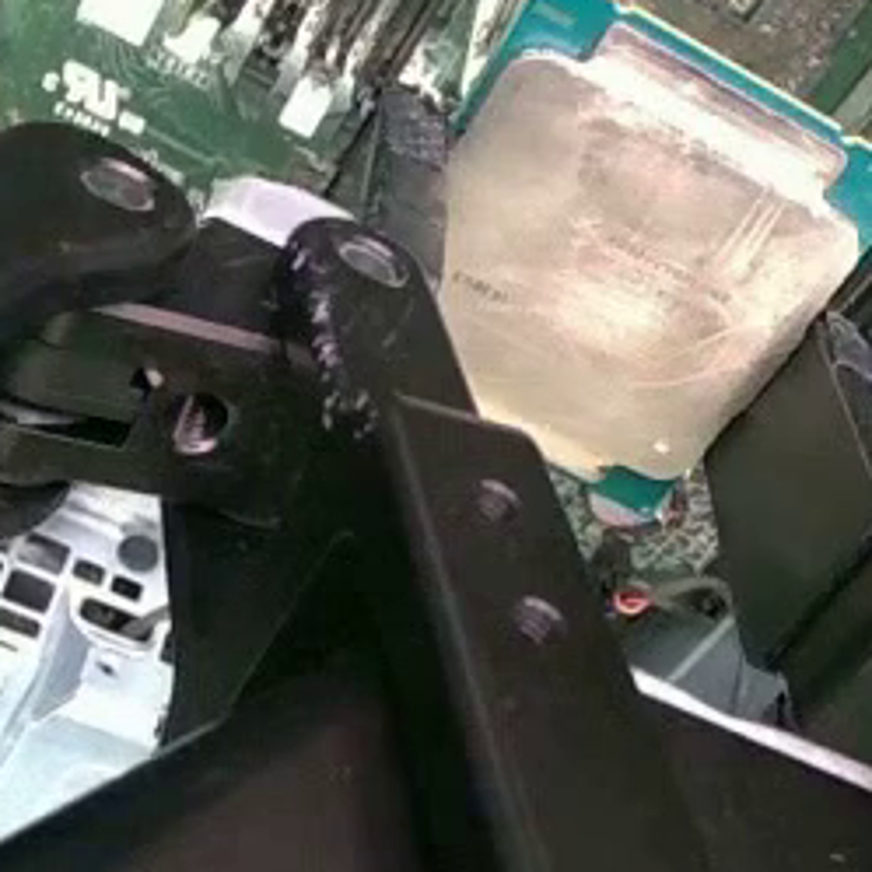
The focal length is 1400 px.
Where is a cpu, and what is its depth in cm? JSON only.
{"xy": [646, 246], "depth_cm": 14.2}
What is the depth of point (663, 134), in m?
0.136
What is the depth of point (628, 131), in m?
0.136
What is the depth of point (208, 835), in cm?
6.4
